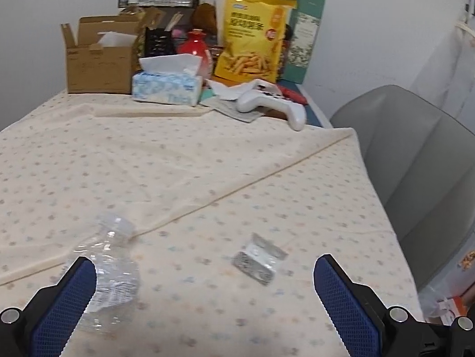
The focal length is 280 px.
**Question:** A card covers exactly one half of the image, left or right. Which half must it be if the blue-and-white tissue box located at 162,88 is showing?
**Answer:** right

**Question:** To move the blue-and-white tissue box located at 162,88 toward the frame edge it is already nearest, should the wrist yaw right or left?
**Answer:** right

